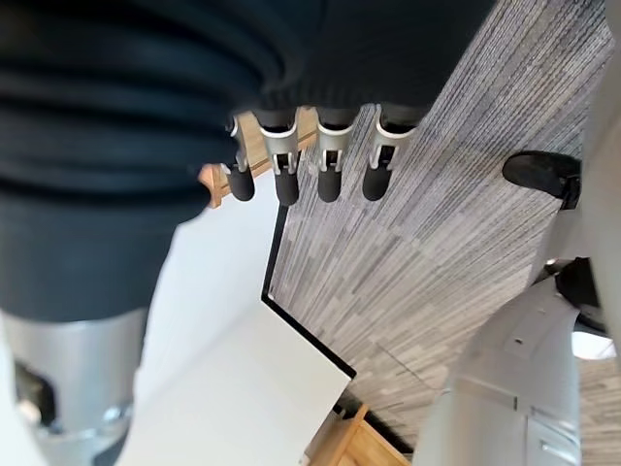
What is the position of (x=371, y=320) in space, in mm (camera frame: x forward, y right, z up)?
(1187, 291, -285)

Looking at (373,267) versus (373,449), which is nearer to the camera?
(373,267)

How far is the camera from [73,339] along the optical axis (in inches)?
2.66

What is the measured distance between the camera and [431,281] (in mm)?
887

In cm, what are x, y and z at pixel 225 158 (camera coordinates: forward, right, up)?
(7.3, -1.7, 2.1)

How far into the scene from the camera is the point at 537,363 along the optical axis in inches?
10.30

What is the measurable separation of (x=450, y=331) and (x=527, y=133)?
0.628m

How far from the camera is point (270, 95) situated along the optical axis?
0.082 metres

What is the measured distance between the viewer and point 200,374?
4.201ft

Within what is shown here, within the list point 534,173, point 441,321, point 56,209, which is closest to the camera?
point 56,209

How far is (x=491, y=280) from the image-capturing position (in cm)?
77.1

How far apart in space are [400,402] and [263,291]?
32.93 inches

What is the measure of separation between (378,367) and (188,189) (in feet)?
4.828

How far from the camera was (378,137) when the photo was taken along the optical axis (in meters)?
0.136

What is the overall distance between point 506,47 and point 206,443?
1.444m

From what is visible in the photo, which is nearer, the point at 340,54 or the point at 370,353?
the point at 340,54

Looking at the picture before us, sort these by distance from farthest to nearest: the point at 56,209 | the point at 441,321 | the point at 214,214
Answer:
the point at 441,321 > the point at 214,214 > the point at 56,209

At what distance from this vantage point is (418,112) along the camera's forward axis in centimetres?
10.7

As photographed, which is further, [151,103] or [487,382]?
[487,382]

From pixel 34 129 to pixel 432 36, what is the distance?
0.276ft

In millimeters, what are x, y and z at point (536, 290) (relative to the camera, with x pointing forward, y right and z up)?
(335, 262, -47)

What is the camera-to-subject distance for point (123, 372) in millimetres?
80

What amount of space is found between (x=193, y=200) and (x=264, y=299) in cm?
155.0
